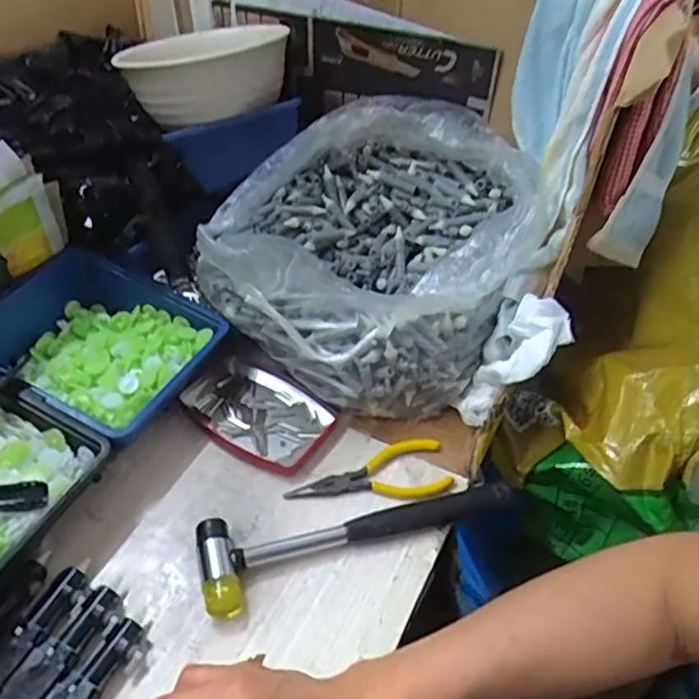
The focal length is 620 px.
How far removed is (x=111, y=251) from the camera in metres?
0.55

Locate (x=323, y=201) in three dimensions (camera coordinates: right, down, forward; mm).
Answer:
(-25, -144, 601)

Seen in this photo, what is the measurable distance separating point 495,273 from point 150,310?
0.30 meters

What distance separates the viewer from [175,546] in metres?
0.44

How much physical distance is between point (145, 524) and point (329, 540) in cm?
13.6

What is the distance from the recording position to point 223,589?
39.8 cm

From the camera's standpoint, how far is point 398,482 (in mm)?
488

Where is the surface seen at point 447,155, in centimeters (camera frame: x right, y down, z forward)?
(9.4, -18.6, 59.1)

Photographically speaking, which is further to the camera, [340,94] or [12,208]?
[340,94]

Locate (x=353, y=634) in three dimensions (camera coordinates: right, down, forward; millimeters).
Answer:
(2, 186, 404)

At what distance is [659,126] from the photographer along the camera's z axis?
471mm

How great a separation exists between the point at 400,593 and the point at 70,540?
0.23m

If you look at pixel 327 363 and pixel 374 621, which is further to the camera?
pixel 327 363

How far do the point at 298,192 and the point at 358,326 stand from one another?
19.2 cm

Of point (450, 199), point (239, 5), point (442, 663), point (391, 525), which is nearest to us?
point (442, 663)

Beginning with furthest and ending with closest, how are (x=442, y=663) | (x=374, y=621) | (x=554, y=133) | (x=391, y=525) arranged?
(x=554, y=133)
(x=391, y=525)
(x=374, y=621)
(x=442, y=663)

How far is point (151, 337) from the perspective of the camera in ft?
1.75

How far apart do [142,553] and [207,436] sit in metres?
0.10

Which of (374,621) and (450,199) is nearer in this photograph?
(374,621)

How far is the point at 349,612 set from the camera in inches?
16.27

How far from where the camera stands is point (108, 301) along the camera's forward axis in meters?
0.56

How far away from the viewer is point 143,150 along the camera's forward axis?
556mm

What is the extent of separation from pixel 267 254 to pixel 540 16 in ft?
1.01
